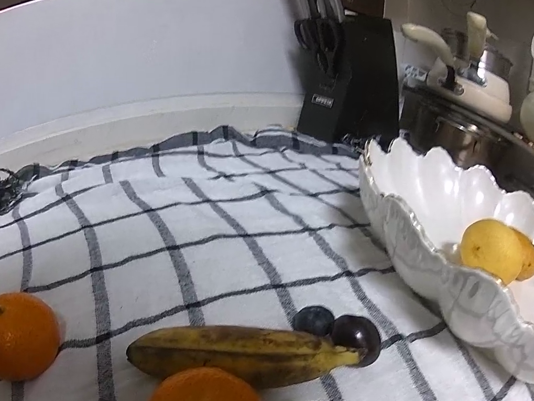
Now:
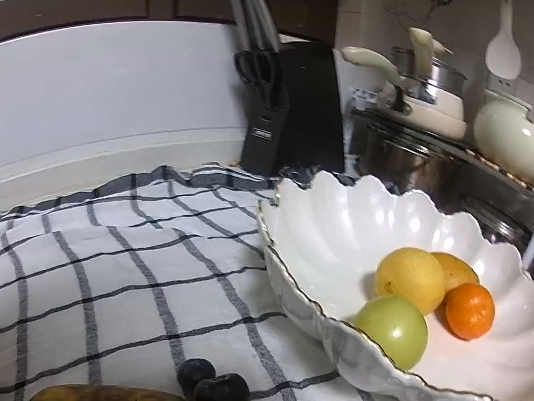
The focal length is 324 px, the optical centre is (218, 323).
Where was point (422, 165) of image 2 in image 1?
[472, 144]
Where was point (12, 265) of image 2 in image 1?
[74, 215]
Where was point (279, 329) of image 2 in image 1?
[380, 284]
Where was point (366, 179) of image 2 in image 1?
[434, 150]
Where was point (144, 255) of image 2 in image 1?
[226, 207]
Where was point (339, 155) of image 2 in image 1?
[395, 127]
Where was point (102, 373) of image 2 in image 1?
[207, 321]
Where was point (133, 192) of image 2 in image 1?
[199, 147]
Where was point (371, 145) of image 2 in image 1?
[421, 121]
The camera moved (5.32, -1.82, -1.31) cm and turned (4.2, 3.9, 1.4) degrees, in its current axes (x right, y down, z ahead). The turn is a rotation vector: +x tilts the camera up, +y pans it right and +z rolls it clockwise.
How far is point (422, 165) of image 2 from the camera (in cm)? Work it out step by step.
Match in image 1: (472, 144)
Lens distortion: too large to triangulate
Depth ≈ 41.0 cm
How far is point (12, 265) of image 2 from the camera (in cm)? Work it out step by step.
Match in image 1: (74, 215)
Lens distortion: too large to triangulate
Depth ≈ 26.8 cm
